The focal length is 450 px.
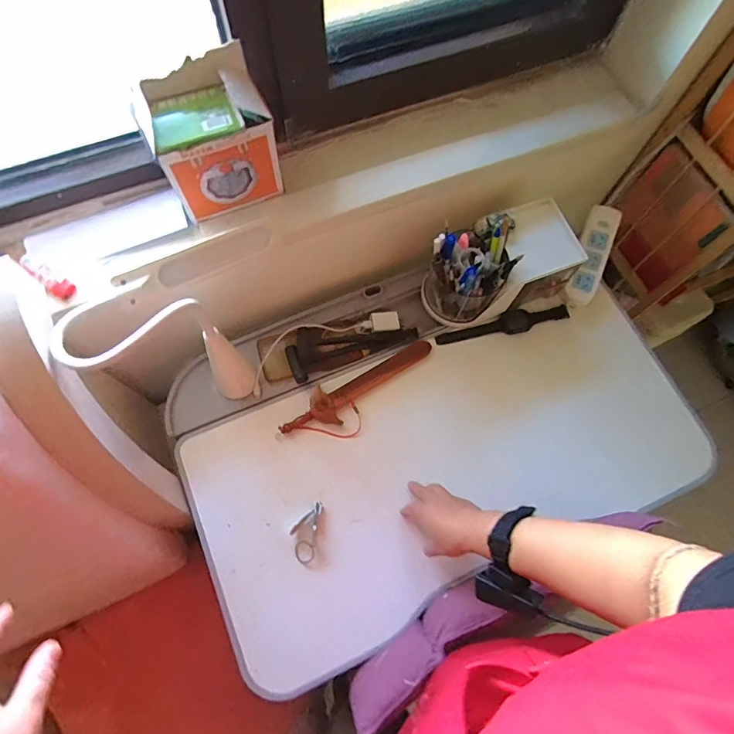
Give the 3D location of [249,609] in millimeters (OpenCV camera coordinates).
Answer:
(-163, 337, 623)

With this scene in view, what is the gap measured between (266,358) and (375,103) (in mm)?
431

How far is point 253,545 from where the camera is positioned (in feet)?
2.125

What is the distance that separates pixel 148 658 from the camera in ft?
2.264

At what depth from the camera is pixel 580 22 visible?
0.682m

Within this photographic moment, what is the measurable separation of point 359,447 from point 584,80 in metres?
0.707

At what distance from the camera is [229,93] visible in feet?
1.691

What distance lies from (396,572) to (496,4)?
847 mm

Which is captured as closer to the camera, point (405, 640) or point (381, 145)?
point (405, 640)

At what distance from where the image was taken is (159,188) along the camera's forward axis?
2.106 ft

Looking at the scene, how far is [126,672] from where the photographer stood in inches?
26.63

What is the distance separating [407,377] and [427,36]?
0.514 metres

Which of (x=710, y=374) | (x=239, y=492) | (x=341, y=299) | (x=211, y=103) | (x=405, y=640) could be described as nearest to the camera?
(x=211, y=103)

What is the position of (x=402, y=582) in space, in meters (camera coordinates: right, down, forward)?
(0.052, 0.314, 0.653)

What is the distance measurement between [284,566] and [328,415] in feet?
0.745

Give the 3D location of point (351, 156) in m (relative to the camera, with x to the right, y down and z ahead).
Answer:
(-0.025, -0.330, 0.703)

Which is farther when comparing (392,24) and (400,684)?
(392,24)

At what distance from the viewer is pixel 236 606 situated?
622 millimetres

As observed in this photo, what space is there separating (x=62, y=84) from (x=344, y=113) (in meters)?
0.363

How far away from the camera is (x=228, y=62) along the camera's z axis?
0.520 metres

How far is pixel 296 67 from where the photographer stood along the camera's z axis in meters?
0.558

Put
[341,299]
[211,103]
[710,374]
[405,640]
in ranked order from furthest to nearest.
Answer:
[710,374]
[341,299]
[405,640]
[211,103]

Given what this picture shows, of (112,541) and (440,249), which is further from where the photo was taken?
(440,249)
